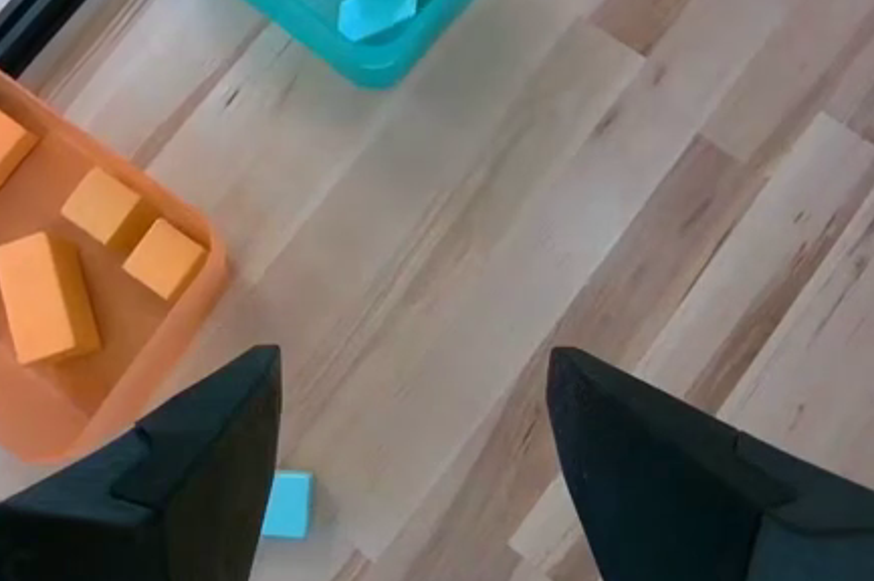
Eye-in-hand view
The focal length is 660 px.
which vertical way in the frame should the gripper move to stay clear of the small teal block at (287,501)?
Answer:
Up
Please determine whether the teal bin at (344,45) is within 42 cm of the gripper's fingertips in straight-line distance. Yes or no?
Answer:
Yes
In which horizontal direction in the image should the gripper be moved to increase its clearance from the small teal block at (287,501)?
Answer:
Right
